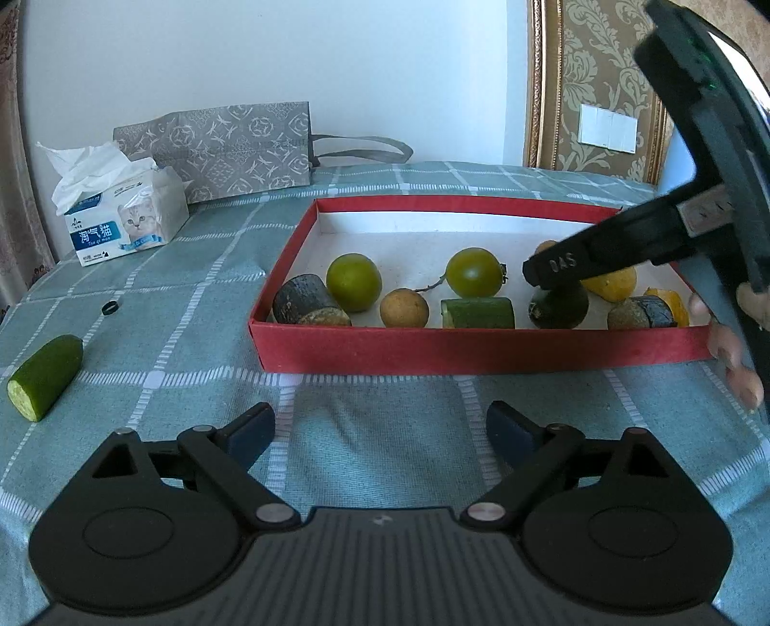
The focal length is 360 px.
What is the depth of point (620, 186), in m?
0.531
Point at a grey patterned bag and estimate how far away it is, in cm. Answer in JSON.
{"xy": [244, 149], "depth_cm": 41.5}
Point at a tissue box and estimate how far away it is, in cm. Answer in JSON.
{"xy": [140, 214], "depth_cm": 30.6}
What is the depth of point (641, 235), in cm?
10.4
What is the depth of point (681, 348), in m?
0.168
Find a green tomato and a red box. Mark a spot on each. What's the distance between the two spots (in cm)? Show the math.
Green tomato: pixel (474, 272), depth ≈ 21.4 cm
Red box: pixel (289, 348), depth ≈ 17.2 cm
Offset across the image ≈ 11.0 cm
Depth offset = 21.4 - 17.2 = 4.2 cm
Total distance = √(offset across the image² + depth offset²) = √(11.0² + 4.2²) = 11.8 cm
